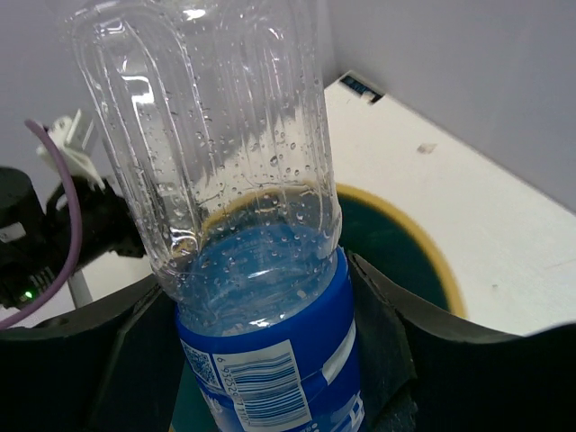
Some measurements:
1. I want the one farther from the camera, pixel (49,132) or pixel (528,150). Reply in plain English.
Out of pixel (49,132) and pixel (528,150), the one further from the camera is pixel (528,150).
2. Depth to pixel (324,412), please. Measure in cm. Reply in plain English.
From the viewpoint of this photo, pixel (324,412) is 11.7 cm away.
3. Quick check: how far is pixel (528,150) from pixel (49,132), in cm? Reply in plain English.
distance from pixel (528,150) to pixel (49,132) is roughly 60.7 cm
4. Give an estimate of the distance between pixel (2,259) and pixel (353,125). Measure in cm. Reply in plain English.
The Euclidean distance from pixel (2,259) to pixel (353,125) measures 59.8 cm.
